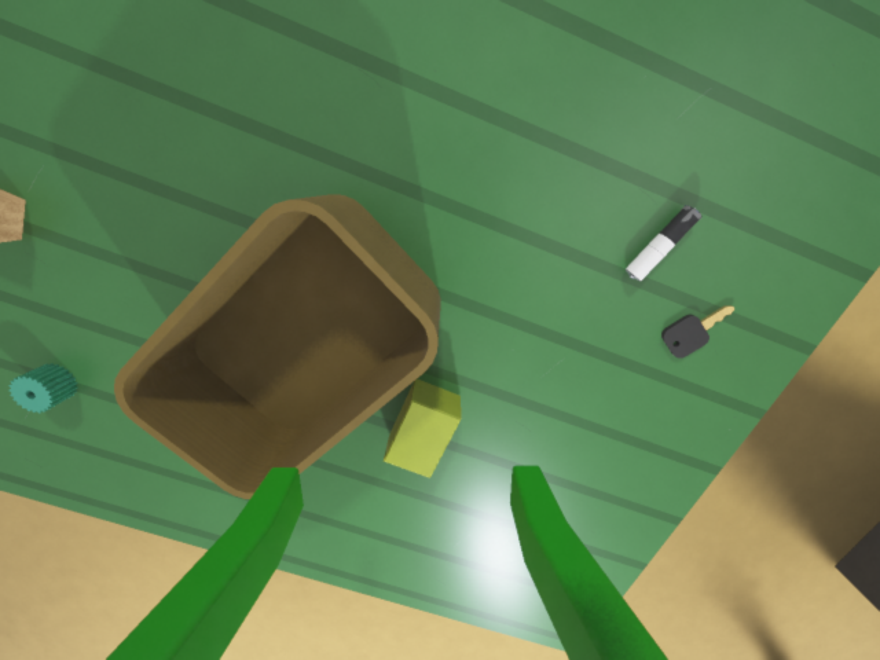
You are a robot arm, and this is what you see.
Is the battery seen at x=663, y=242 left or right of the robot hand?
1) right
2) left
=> 1
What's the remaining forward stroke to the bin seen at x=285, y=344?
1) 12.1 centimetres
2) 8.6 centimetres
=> 1
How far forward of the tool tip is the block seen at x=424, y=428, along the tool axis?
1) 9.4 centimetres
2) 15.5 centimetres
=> 1
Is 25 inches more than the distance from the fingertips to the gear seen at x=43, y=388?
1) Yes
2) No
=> 1
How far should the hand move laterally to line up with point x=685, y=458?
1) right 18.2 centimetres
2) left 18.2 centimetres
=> 1
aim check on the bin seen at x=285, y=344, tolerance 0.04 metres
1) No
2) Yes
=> 1
